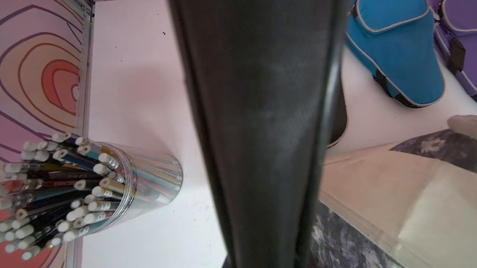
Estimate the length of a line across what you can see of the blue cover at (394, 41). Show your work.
True size ≈ 16.8 cm
Opposite edges: (350, 49), (433, 36)
Size in pixels = sqrt((433 - 350)^2 + (49 - 36)^2) = 84 px
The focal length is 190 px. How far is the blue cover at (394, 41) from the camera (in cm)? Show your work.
Depth = focal length * true size / size in pixels = 190 * 16.8 / 84 = 38.0 cm
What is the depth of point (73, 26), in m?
0.399
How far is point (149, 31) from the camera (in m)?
0.387
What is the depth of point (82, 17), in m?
0.411
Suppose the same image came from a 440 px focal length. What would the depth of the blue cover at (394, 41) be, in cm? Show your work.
Depth = focal length * true size / size in pixels = 440 * 16.8 / 84 = 88.0 cm
